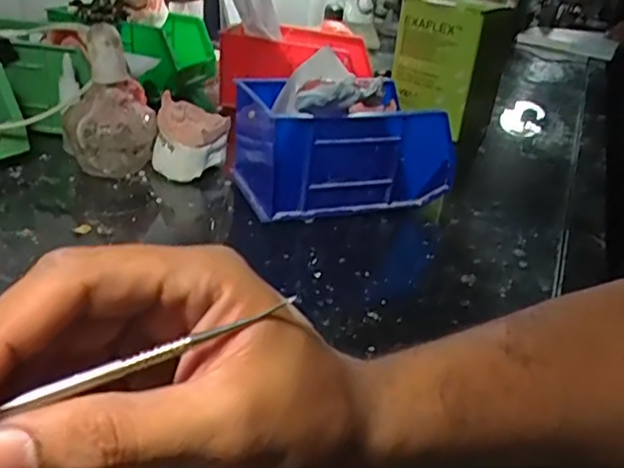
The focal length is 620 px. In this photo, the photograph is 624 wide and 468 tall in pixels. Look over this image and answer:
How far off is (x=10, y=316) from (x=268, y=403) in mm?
72

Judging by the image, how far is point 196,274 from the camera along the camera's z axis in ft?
0.595

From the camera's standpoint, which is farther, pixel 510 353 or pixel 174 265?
pixel 510 353

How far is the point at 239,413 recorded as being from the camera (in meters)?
0.169

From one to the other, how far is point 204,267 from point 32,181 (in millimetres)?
390

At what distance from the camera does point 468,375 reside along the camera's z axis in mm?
237

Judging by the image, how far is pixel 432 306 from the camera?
400 mm

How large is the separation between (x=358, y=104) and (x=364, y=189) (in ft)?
0.227

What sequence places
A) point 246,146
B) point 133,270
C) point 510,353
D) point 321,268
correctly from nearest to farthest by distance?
point 133,270
point 510,353
point 321,268
point 246,146

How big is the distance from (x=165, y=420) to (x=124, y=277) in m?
0.040

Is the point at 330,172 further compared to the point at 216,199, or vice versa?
the point at 216,199

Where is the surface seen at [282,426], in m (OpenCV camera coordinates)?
(-0.009, 0.056, 0.177)

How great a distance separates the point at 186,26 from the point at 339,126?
0.394m

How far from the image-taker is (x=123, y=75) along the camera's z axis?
20.04 inches

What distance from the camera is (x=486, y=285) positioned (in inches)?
17.02

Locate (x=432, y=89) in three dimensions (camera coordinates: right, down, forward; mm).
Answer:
(137, -165, 701)

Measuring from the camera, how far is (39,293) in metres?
0.157

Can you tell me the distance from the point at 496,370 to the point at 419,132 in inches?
11.13

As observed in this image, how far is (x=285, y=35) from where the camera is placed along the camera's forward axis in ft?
2.548

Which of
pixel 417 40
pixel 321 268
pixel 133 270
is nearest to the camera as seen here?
pixel 133 270

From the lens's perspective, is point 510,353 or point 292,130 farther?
point 292,130

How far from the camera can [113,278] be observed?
0.166m

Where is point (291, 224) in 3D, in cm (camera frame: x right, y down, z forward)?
(-1.6, -0.8, 48.4)
